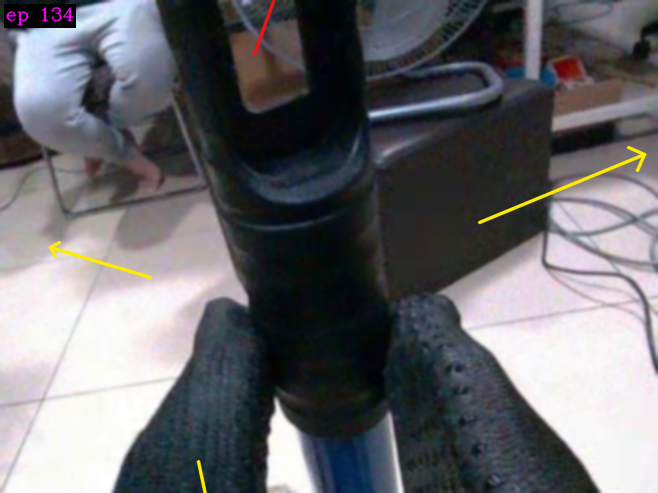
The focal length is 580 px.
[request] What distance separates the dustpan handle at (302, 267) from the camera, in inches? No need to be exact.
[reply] The camera depth at the dustpan handle at (302, 267) is 3 in.
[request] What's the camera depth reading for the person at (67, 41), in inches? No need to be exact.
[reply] The camera depth at the person at (67, 41) is 53 in.
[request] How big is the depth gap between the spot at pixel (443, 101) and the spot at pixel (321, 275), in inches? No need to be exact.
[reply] The extra depth of the spot at pixel (443, 101) over the spot at pixel (321, 275) is 34 in.
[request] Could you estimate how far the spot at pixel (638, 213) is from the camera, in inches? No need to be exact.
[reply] Relative to the camera, the spot at pixel (638, 213) sits at a depth of 45 in.
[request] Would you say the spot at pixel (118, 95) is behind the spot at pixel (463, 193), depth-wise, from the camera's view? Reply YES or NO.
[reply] YES.
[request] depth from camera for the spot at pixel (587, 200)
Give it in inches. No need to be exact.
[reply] The depth of the spot at pixel (587, 200) is 47 in.
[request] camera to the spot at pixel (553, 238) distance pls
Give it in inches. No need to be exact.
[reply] The estimated depth of the spot at pixel (553, 238) from the camera is 44 in.
